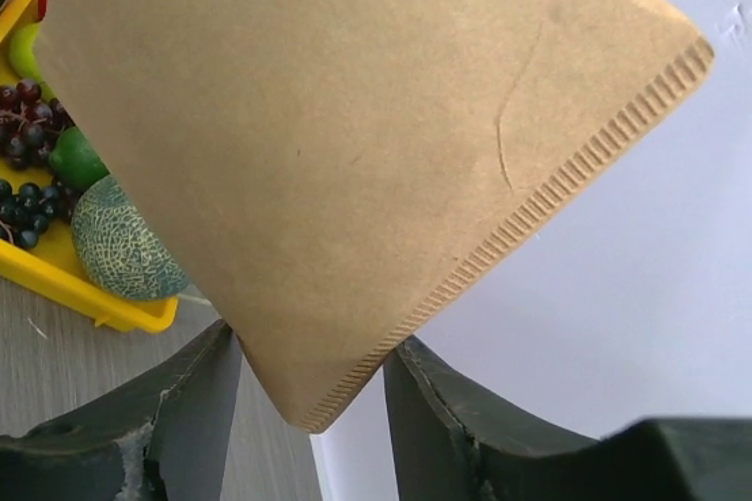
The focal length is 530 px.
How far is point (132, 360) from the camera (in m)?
0.522
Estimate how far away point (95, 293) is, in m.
0.450
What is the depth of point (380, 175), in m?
0.105
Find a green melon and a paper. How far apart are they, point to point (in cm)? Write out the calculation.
Green melon: at (125, 260), depth ≈ 41.8 cm
Paper: at (340, 129), depth ≈ 10.3 cm
Difference in the image plane ≈ 15.8 cm
Depth difference = 41.8 - 10.3 = 31.5 cm
Total distance = sqrt(difference in the image plane^2 + depth difference^2) = sqrt(15.8^2 + 31.5^2) = 35.2 cm
